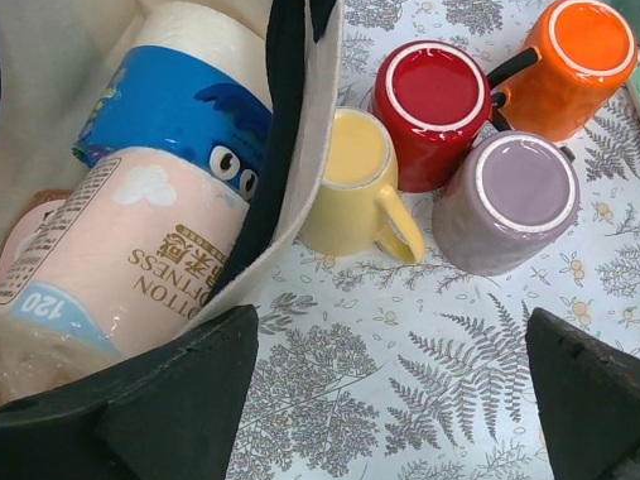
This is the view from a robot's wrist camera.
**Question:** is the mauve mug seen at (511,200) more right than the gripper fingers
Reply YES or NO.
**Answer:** YES.

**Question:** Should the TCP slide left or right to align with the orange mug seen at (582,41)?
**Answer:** Right.

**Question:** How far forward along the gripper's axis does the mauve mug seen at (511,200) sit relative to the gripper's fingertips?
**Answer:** Roughly 15.6 cm.

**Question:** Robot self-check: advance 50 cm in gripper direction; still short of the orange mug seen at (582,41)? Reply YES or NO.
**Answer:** NO.

